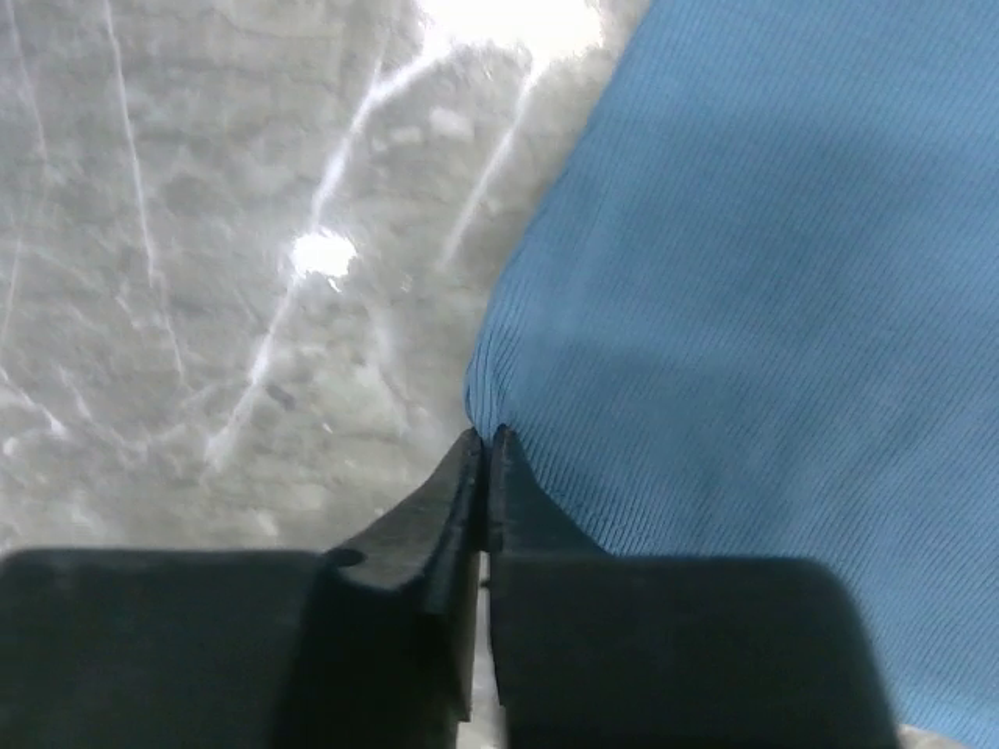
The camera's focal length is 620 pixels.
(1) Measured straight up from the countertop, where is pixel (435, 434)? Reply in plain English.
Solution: Its height is 0.000 metres.
